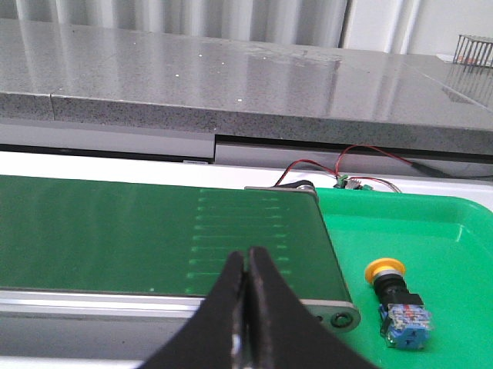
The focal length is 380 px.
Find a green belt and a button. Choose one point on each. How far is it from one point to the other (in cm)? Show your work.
Green belt: at (155, 231), depth ≈ 32.8 cm
Button: at (397, 302), depth ≈ 32.9 cm
Difference across the image ≈ 21.7 cm
Depth difference = 32.9 − 32.8 = 0.1 cm
Distance = √(difference across the image² + depth difference²) = √(21.7² + 0.1²) = 21.7 cm
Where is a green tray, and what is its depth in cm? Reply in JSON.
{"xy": [431, 231], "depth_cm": 47.8}
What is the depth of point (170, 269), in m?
0.291
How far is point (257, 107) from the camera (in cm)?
56.4
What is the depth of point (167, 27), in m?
1.011
